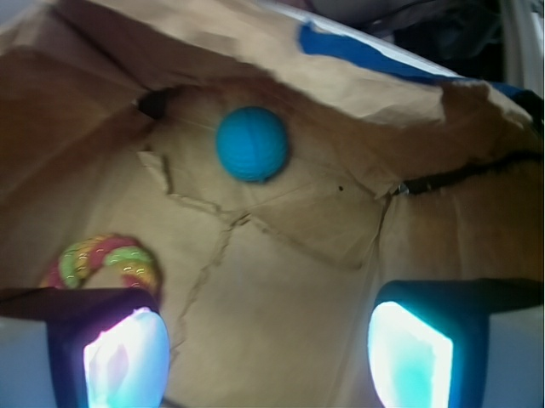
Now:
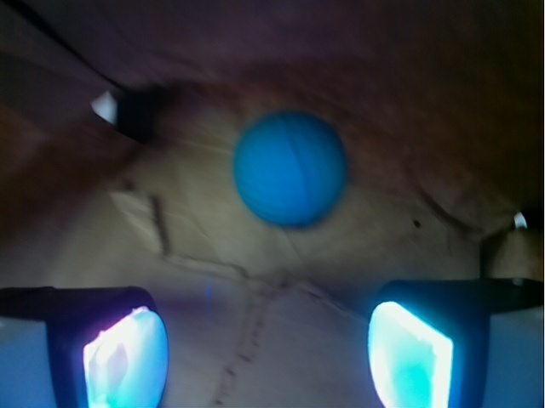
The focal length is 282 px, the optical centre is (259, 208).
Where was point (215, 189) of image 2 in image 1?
[204, 155]
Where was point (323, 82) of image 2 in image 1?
[277, 88]
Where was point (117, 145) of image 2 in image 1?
[139, 120]
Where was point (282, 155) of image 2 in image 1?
[243, 135]
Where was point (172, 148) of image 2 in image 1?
[176, 125]
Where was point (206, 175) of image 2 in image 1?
[199, 145]
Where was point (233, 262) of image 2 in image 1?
[212, 202]
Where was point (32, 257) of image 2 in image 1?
[81, 191]
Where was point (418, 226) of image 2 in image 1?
[341, 190]
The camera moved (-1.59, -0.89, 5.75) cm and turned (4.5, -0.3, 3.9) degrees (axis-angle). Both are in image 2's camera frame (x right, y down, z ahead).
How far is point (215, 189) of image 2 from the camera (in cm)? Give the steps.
Same point in image 1: (204, 155)
Lens distortion: small
With the camera's turn undone = (204, 155) rotated by (-4.5, 0.3, -3.9) degrees = (203, 181)
Disparity in x = 203 − 215 = -12 px
Pixels from centre = 203 − 259 = -56 px
Depth = (focal length × move right − pixels from centre × move ahead) ÷ disparity = (282 × (-1.59) − (-56) × 5.75) ÷ (-12) = (-448.38 − (-322)) ÷ (-12) = -126.38 ÷ (-12) = 10.5 cm
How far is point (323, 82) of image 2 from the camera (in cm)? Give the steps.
Same point in image 1: (277, 88)
Lens distortion: small
With the camera's turn undone = (277, 88) rotated by (-4.5, 0.3, -3.9) degrees = (271, 112)
Disparity in x = 271 − 323 = -52 px
Pixels from centre = 271 − 259 = 12 px
Depth = (focal length × move right − pixels from centre × move ahead) ÷ disparity = (282 × (-1.59) − 12 × 5.75) ÷ (-52) = (-448.38 − 69) ÷ (-52) = -517.38 ÷ (-52) = 9.9 cm
